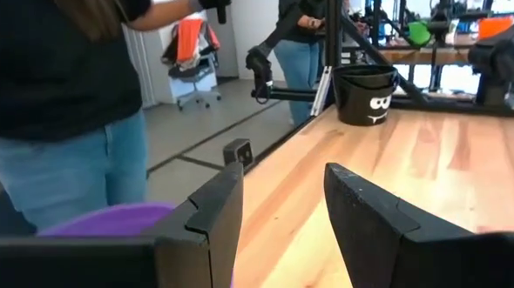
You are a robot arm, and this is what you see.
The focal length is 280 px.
In the tool frame, what is the left/right and up/down move toward the purple basket seen at x=109, y=221? Relative to where the gripper currently aims, the purple basket seen at x=109, y=221 lies 12.8 cm to the left and 8.3 cm down.
How far must you still advance to be level with the purple basket seen at x=109, y=221? Ignoring sideways offset, the purple basket seen at x=109, y=221 is ahead of the fingertips along the gripper's pointing direction by 8.0 cm.
